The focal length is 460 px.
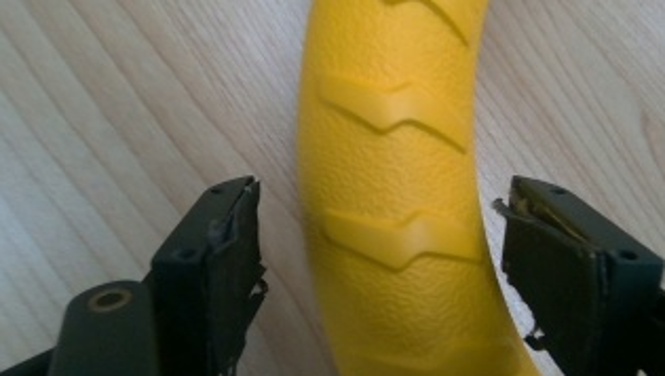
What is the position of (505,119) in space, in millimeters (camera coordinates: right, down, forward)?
(49, -19, 128)

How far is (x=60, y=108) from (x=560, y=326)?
13.1cm

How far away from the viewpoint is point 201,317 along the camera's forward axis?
6.7 centimetres

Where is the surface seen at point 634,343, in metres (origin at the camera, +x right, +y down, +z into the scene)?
(0.044, 0.023, 0.066)

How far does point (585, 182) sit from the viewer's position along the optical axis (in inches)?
4.99

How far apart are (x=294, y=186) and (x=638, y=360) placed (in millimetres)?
85

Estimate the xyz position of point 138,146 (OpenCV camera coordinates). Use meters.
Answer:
(-0.053, -0.011, 0.126)

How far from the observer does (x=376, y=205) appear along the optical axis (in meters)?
0.085

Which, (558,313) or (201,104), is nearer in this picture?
(558,313)

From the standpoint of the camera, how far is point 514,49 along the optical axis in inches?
5.08

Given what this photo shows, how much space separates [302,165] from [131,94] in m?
0.071

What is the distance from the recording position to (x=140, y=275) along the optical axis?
0.123 metres

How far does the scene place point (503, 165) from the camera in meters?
0.127

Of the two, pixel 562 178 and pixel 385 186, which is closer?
pixel 385 186

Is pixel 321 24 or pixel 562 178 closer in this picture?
pixel 321 24

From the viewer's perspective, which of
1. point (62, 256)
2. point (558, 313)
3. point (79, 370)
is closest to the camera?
point (79, 370)

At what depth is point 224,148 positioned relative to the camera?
12.6 cm

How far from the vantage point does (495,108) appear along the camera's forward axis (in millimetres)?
128

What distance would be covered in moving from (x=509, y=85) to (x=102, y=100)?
0.113 metres

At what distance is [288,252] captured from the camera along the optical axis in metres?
0.124

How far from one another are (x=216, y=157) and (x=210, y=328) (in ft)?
0.218

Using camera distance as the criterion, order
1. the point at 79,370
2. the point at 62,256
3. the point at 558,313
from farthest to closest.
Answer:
the point at 62,256 → the point at 558,313 → the point at 79,370

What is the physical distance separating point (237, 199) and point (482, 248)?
44 mm
